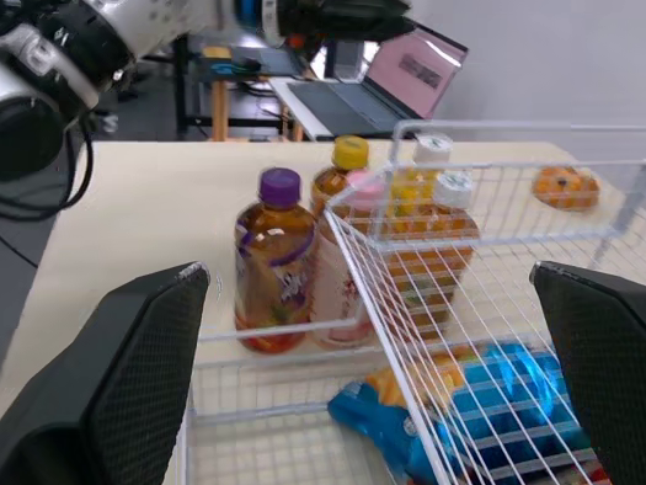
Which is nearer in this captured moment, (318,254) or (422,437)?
(422,437)

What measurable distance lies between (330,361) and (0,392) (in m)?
0.243

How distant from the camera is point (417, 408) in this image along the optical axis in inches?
6.36

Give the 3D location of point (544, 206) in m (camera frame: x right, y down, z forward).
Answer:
(0.301, -0.049, 0.642)

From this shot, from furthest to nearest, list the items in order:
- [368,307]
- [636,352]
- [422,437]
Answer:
1. [368,307]
2. [422,437]
3. [636,352]

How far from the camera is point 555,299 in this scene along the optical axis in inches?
3.71

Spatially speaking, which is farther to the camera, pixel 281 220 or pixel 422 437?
pixel 281 220

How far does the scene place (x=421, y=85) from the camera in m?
1.144

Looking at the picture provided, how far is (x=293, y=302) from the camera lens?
14.50 inches

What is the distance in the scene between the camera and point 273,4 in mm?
343

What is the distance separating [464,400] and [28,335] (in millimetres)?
340

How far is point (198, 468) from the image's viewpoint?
31.8 centimetres

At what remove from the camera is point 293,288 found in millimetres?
360

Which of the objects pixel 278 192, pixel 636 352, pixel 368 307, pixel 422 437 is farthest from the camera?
pixel 278 192

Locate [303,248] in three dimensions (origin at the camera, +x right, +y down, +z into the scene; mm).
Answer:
(-14, 4, 347)

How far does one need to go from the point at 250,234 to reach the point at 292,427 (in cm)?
14.2

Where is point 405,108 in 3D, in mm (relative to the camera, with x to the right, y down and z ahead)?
(204, -331, 1177)

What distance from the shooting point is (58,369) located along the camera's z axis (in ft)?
0.203

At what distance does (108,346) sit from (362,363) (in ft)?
1.151

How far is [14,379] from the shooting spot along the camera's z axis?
14.12 inches

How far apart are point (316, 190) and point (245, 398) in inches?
6.79

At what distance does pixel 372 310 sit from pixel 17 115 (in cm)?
25.2

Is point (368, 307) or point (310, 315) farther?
point (310, 315)
